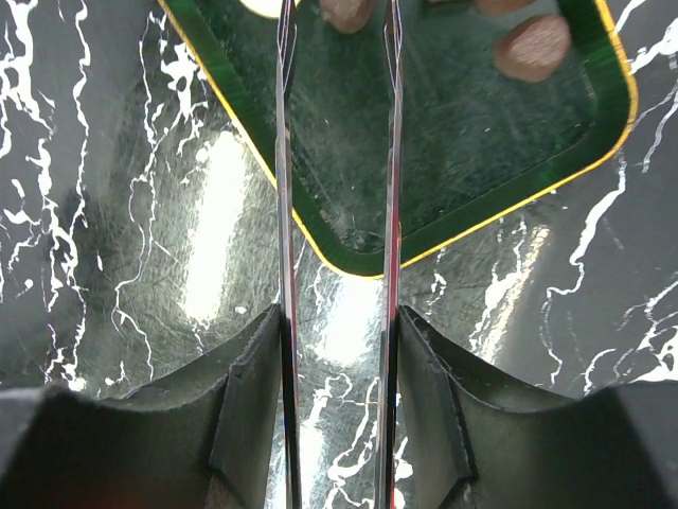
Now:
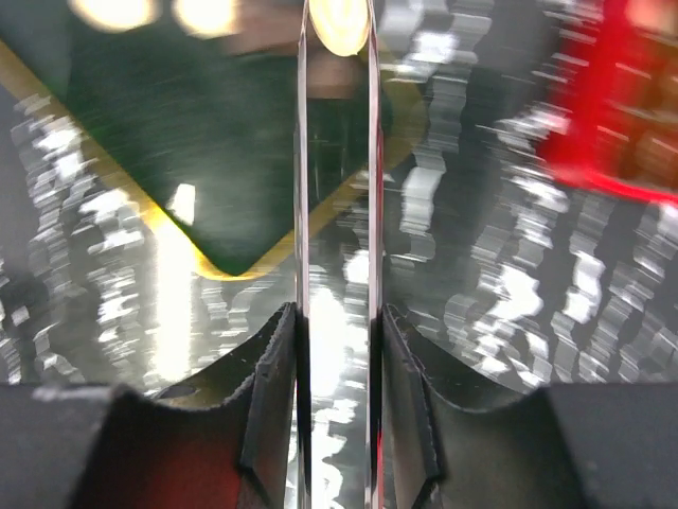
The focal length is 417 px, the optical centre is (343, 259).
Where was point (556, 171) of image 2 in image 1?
out of view
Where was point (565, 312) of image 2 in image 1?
out of view
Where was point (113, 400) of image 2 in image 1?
on the gripper
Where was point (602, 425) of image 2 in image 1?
on the gripper
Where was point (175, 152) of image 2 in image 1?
[323, 110]
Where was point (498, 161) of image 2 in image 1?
out of view
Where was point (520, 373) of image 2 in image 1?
hidden
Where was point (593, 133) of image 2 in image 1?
out of view
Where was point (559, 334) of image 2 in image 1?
out of view
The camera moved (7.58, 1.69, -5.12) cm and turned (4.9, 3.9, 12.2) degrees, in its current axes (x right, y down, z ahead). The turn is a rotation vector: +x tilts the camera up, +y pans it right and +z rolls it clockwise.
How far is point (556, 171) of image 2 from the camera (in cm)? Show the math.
In image 1: out of view, so can't triangulate
Depth ≈ 29.5 cm
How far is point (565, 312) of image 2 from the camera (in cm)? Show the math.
In image 1: out of view, so can't triangulate
Depth ≈ 33.2 cm
